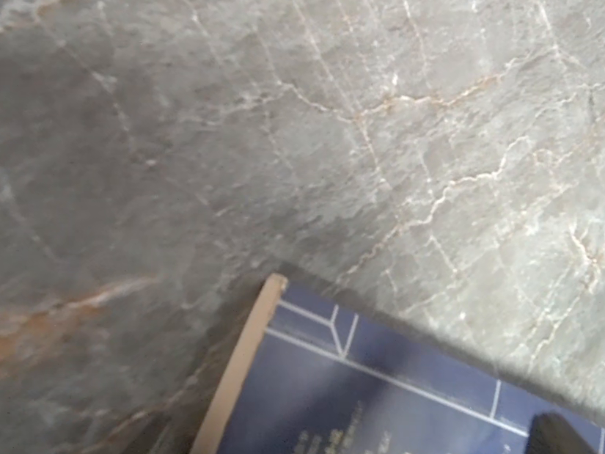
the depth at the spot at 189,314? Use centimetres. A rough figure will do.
11
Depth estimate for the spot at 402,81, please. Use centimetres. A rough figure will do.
12
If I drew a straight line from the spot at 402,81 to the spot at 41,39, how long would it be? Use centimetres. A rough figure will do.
8
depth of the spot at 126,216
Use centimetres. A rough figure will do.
10
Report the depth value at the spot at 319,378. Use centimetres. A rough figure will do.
11
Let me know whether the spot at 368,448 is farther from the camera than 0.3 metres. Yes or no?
no
